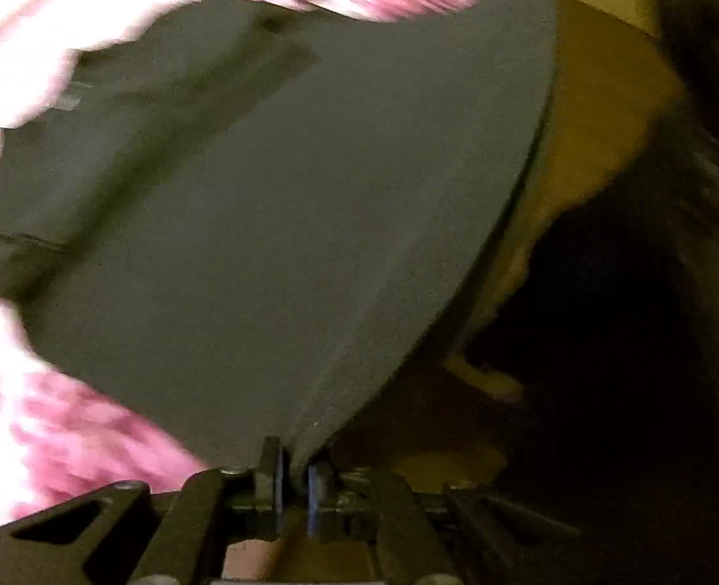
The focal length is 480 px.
Of the point at (17, 558) and the point at (322, 491), is the latter farther from the camera? True or false? True.
Tell me the distance from the camera to the point at (577, 117). Use cm. Leave out the unit. 127.2
farther from camera: the point at (109, 268) than the point at (606, 578)? True or false? True.
